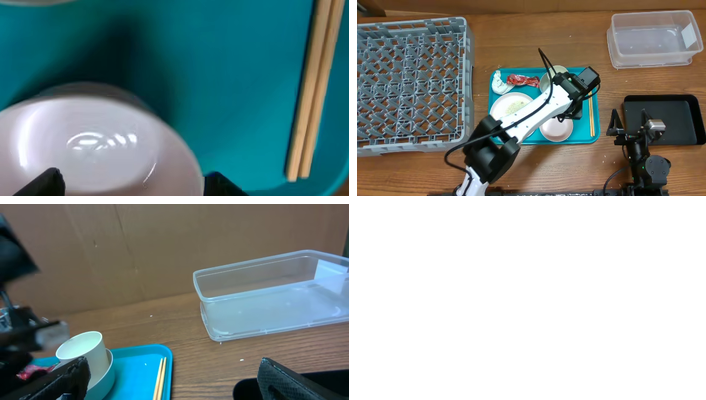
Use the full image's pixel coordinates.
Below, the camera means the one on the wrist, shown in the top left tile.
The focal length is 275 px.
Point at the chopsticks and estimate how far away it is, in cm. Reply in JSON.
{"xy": [320, 61], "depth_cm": 15.7}
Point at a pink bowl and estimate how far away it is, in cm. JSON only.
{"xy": [75, 162], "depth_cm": 16.2}
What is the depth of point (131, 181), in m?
0.170
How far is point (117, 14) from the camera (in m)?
0.146
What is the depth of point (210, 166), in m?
0.182
